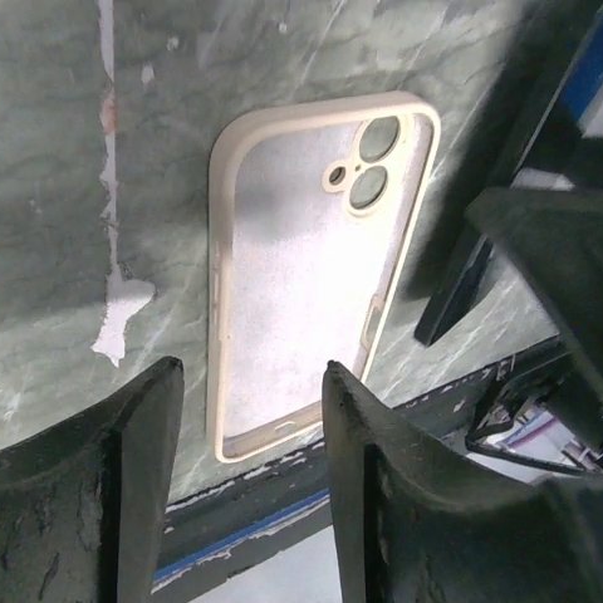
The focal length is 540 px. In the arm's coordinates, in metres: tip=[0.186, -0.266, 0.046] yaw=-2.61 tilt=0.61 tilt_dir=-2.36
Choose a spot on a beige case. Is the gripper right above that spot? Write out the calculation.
Beige case: pixel (307, 250)
Going straight down, the gripper lands at: (188, 293)
Gap right in the image ≈ 0.044 m
Gap up in the image ≈ 0.001 m
Image right, in the arm's axes = (cos(yaw), sin(yaw)) = (cos(-2.61), sin(-2.61)) = (-0.862, -0.507)
Image up, in the arm's axes = (-sin(yaw), cos(yaw)) = (0.507, -0.862)
Move = gap right · image right + gap up · image up = 0.044 · (-0.862, -0.507) + 0.001 · (0.507, -0.862) = (-0.037, -0.023) m
Target = tip + move = (0.186, -0.266) + (-0.037, -0.023) = (0.149, -0.289) m
Length of the move = √((-0.037)² + (-0.023)²) = 0.044 m
Lined up (within 0.02 m)? 0.044 ≥ 0.02, so no
